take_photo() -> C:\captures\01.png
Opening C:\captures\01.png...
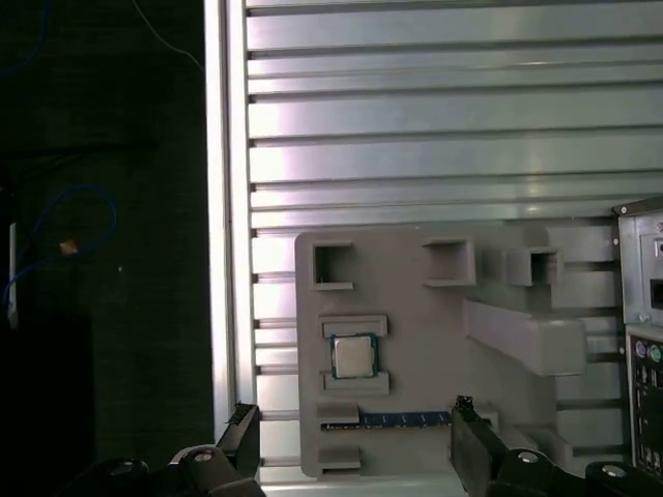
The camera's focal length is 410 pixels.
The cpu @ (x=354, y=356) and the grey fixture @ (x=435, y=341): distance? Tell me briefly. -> Best guess: 2.8 inches.
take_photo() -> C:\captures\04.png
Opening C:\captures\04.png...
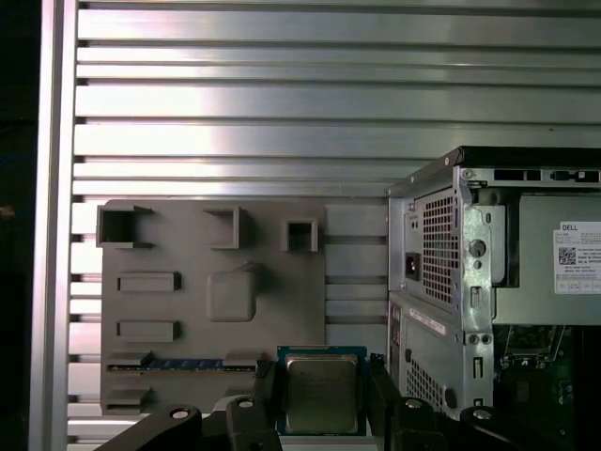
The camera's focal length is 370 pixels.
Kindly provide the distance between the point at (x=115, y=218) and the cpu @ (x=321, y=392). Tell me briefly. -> Roughly 11.0 inches.
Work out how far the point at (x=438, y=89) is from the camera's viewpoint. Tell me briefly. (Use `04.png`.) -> Around 15.0 inches.
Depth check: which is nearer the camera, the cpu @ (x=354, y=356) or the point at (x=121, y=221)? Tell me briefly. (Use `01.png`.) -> The nearer one is the cpu @ (x=354, y=356).
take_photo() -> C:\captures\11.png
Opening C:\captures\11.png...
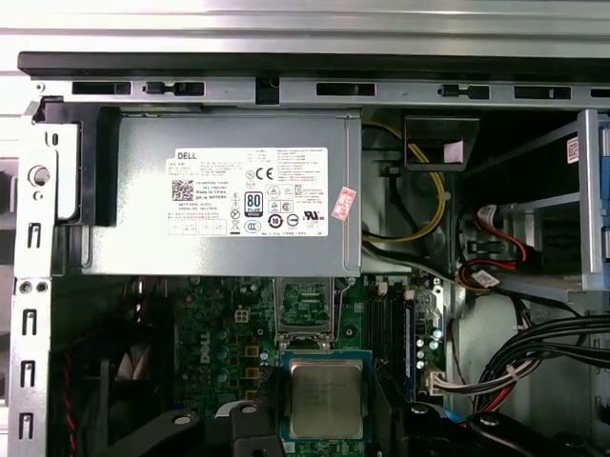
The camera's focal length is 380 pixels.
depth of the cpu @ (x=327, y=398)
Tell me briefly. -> Maybe 6.0 inches.
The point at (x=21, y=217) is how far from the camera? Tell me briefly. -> That's 6.5 inches.
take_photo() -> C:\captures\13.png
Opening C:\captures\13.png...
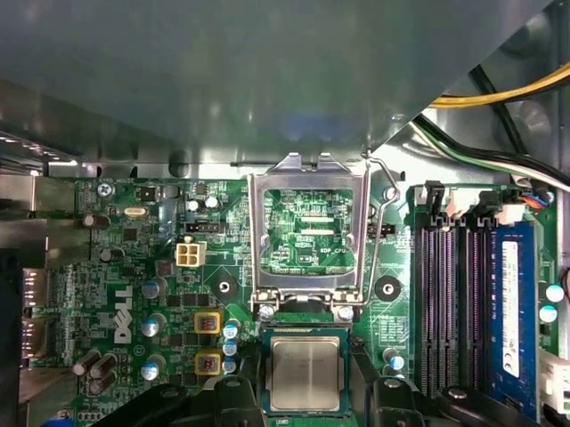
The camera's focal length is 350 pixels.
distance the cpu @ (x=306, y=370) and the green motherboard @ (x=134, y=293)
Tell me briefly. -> They're about 3.4 inches apart.
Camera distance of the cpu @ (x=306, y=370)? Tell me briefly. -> 5.8 inches or so.
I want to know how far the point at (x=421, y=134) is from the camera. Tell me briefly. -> The depth is 6.1 inches.
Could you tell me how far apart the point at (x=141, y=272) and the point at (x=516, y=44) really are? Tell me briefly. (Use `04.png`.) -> Around 17.7 inches.
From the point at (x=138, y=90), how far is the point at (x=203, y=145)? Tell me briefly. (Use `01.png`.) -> Roughly 10.5 inches in a straight line.
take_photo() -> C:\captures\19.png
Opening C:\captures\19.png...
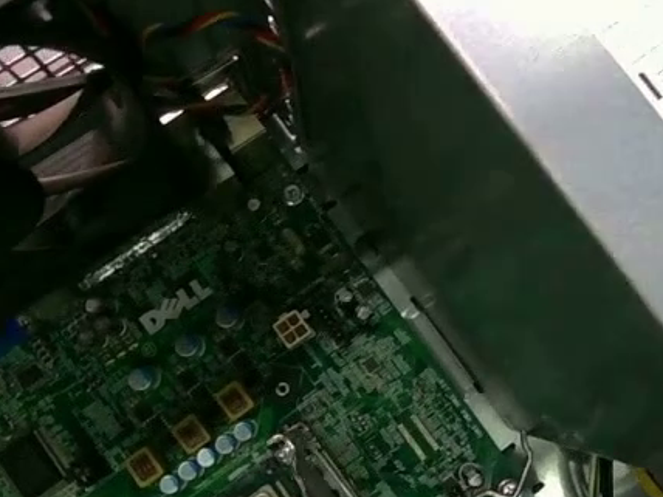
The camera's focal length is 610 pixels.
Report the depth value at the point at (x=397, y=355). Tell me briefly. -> The camera is 8.6 inches from the point at (x=397, y=355).
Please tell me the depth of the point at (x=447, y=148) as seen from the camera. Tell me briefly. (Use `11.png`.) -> Maybe 7.4 inches.
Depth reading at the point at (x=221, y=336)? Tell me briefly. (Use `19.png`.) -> The depth is 8.7 inches.
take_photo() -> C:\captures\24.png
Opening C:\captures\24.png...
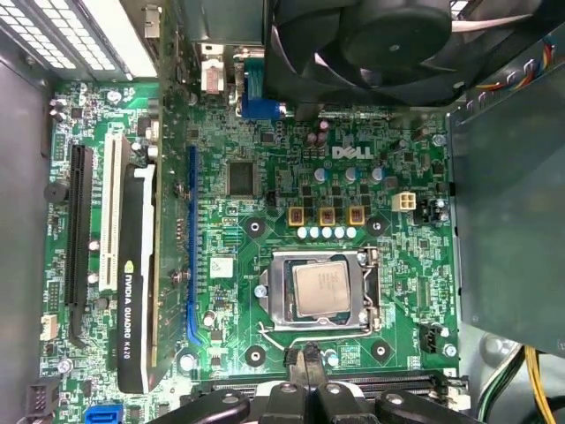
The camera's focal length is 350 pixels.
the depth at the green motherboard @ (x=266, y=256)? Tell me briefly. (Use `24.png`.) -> About 8.3 inches.
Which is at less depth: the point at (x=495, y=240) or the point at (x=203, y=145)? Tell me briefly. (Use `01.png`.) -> The point at (x=495, y=240) is nearer.
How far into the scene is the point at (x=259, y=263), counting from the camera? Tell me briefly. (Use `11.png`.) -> Around 7.1 inches.
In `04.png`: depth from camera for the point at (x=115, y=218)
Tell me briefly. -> Depth: 13.6 inches.
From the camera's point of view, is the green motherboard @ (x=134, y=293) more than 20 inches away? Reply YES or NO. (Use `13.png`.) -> NO.
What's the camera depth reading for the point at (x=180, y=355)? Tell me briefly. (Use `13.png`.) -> Its depth is about 6.3 inches.
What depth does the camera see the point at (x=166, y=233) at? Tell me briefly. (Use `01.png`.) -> That's 48.3 inches.
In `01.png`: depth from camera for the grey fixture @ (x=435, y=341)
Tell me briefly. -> The camera is 13.7 inches from the grey fixture @ (x=435, y=341).
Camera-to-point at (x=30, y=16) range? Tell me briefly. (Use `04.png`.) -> That's 48.4 inches.
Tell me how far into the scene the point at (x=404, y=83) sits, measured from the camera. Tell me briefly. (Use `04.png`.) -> Its depth is about 15.0 inches.
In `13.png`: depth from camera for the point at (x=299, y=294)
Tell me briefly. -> Around 6.2 inches.
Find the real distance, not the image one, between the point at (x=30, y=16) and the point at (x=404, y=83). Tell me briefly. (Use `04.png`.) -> I'd say 56.5 inches.
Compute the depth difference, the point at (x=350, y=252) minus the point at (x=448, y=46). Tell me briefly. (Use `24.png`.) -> Something like 2.2 inches.
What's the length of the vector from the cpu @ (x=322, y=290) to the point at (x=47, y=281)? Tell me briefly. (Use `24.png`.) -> About 6.2 inches.
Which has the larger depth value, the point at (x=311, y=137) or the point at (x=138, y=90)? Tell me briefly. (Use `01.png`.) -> That would be the point at (x=138, y=90).
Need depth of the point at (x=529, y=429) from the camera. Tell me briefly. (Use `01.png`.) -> Approximately 13.5 inches.
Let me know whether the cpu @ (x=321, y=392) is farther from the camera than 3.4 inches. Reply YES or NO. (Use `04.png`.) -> YES.
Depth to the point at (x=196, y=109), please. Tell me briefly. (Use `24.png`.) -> About 8.4 inches from the camera.
